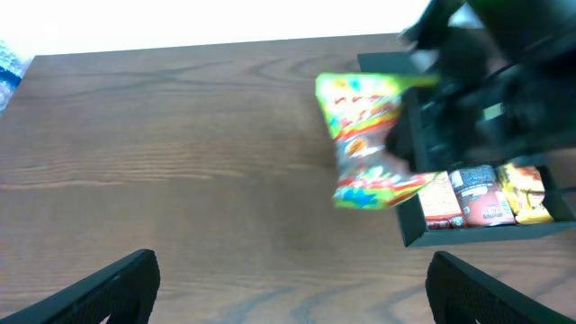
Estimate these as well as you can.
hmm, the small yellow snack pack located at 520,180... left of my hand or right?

right

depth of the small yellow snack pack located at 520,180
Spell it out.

sixteen inches

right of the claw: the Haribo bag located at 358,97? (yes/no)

yes

